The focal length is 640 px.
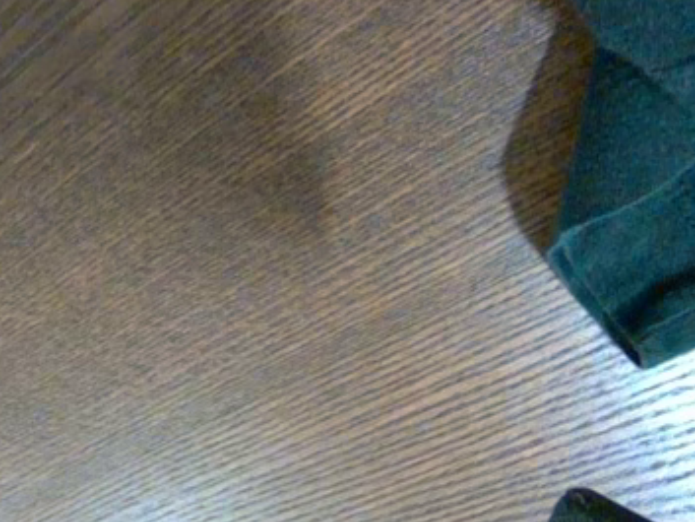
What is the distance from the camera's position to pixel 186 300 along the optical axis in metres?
0.153

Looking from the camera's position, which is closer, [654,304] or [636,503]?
[654,304]

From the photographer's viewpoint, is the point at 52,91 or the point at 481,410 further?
the point at 481,410

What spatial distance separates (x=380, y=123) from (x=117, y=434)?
0.109 meters

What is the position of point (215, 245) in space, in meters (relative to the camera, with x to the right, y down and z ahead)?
(-0.031, -0.004, 0.147)

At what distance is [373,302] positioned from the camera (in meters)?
0.151

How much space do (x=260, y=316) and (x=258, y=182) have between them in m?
0.033

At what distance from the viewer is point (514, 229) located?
0.143 m

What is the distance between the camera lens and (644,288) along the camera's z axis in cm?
14.1

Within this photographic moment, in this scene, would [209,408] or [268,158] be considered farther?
[209,408]

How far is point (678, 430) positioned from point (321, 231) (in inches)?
3.70

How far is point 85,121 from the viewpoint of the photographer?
0.138 metres

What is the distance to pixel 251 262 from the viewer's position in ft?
0.487

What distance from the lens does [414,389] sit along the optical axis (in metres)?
0.158

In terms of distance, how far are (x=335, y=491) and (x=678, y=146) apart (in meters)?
0.113

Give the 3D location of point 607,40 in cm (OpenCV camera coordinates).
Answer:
(3.9, -3.4, 10.6)

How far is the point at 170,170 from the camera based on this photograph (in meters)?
0.141

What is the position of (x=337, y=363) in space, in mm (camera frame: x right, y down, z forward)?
(-3, 25, 157)

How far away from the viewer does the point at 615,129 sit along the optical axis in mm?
122

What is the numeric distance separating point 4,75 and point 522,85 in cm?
11.1

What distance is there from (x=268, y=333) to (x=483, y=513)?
7.3 cm
